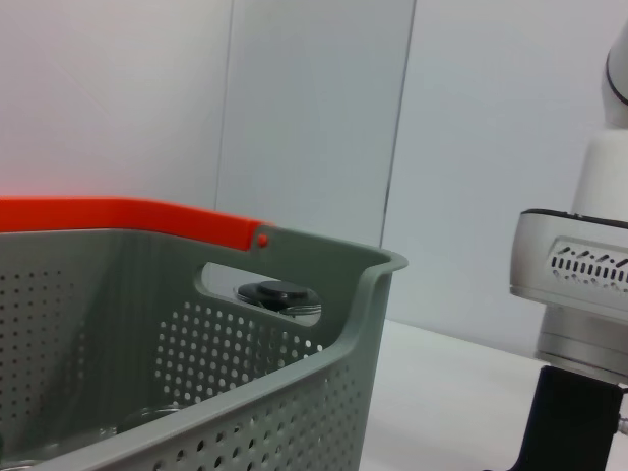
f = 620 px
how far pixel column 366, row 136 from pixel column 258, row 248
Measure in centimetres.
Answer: 42.7 cm
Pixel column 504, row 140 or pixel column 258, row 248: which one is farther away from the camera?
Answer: pixel column 504, row 140
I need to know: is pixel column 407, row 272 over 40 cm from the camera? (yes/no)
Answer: yes
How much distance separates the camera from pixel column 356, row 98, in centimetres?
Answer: 78.4 cm
